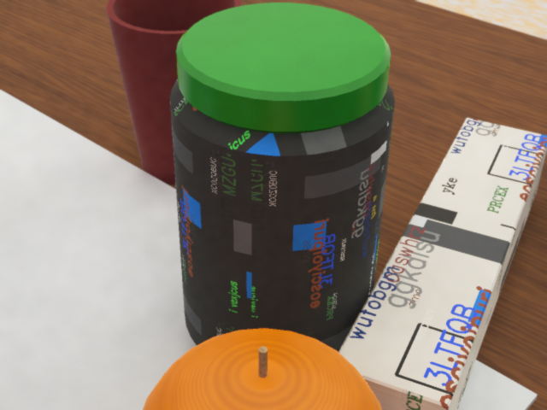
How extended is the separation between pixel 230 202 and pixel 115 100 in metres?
0.26

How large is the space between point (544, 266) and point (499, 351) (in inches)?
2.55

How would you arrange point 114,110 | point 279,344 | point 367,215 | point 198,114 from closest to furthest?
point 279,344 → point 198,114 → point 367,215 → point 114,110

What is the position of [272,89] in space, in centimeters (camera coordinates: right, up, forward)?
(0.0, 3.6, 26.0)

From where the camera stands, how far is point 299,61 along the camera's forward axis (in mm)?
275

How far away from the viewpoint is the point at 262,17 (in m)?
0.30

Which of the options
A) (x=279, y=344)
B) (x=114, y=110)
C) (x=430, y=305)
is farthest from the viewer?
(x=114, y=110)

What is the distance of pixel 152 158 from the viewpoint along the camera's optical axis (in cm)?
44.1

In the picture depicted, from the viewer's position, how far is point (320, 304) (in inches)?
12.13

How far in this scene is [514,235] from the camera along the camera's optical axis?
0.37m

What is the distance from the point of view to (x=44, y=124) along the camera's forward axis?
1.611ft

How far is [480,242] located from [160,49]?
0.17 m

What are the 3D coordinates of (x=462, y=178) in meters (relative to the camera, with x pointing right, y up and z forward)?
(0.087, 0.012, 0.389)

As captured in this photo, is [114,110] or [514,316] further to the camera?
[114,110]

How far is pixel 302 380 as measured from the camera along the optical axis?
24.0 centimetres

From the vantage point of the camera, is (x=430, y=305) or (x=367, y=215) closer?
(x=367, y=215)

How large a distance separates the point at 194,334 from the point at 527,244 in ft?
0.57

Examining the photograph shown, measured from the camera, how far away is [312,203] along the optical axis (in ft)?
0.92

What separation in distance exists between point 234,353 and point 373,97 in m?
0.09

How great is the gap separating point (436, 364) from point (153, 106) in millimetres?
197

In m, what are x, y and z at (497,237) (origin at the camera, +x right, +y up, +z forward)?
(0.094, -0.013, 0.354)

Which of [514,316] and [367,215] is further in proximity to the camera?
[514,316]

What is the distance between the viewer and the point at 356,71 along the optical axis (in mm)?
270
